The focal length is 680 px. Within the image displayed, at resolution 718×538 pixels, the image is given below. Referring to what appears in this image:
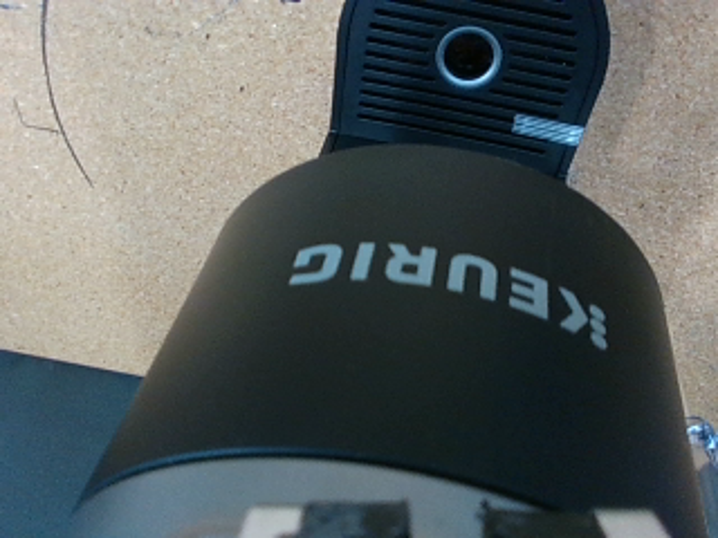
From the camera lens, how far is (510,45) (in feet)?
0.98

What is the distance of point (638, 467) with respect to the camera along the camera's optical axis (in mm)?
104

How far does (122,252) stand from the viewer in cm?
47.2

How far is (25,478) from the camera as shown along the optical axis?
49.3 centimetres

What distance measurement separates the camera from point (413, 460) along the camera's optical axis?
8.9cm

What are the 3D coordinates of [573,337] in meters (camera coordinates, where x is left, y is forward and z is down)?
(-0.034, 0.114, 0.012)

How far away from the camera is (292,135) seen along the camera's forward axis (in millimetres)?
384

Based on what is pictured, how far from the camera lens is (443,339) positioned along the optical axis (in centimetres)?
10.6

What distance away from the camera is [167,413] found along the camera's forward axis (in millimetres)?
109

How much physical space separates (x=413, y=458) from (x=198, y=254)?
39.1 cm

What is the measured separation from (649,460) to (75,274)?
1.530 feet

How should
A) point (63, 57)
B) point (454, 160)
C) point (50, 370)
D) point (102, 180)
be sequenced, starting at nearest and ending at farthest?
point (454, 160) < point (63, 57) < point (102, 180) < point (50, 370)

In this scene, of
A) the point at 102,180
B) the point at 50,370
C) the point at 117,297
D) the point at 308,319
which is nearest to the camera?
the point at 308,319

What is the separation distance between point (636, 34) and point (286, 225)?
0.812 feet

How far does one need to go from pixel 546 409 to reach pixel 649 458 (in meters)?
0.02

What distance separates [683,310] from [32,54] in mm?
403

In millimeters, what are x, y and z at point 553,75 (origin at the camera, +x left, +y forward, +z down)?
(-81, 305, -85)

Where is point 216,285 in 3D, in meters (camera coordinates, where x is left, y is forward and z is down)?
(0.030, 0.133, 0.004)

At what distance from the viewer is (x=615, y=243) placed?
143 millimetres

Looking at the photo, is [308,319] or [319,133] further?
[319,133]

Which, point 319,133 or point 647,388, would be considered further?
point 319,133

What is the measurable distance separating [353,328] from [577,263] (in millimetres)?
48

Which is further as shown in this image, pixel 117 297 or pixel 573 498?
pixel 117 297
